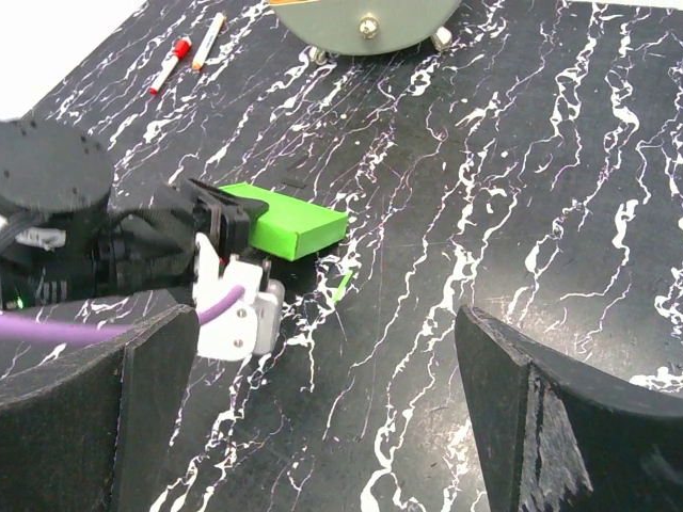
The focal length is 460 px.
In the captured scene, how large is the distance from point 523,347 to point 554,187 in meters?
0.37

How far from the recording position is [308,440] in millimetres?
355

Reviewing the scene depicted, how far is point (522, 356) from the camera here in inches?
3.78

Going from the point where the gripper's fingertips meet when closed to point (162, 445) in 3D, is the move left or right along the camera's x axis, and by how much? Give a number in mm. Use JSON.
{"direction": "left", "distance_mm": 41}

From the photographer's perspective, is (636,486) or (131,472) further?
(131,472)

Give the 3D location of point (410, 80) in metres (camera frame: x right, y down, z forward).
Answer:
(0.081, -0.206, 0.543)

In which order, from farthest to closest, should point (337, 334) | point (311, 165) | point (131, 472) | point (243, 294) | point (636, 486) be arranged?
point (311, 165) → point (337, 334) → point (243, 294) → point (131, 472) → point (636, 486)

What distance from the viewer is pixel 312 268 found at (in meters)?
0.44

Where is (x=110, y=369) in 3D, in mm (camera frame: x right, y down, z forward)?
(-47, 23, 94)

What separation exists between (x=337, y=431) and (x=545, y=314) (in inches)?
7.36

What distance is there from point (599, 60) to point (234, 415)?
511 millimetres

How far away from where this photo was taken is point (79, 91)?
2.309ft

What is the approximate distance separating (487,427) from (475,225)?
32.3 centimetres

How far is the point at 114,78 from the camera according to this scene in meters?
0.70

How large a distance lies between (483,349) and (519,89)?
45.7cm

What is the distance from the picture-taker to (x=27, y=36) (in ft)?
2.31

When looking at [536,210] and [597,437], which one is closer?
[597,437]

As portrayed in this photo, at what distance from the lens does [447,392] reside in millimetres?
349

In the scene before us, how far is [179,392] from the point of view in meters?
0.13

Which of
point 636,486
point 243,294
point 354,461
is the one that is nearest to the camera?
point 636,486

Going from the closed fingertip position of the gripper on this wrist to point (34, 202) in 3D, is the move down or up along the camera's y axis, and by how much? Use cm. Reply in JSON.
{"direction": "up", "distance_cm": 4.3}

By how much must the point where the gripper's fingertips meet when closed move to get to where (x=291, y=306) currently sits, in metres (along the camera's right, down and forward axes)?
(-0.039, 0.027, 0.271)

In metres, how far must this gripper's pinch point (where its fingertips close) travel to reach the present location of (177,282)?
0.20

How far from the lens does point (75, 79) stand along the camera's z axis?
0.73 meters

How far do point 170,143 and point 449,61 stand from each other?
358mm

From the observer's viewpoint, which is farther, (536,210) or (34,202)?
(536,210)

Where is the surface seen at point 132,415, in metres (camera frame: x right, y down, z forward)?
(-0.047, 0.036, 0.103)
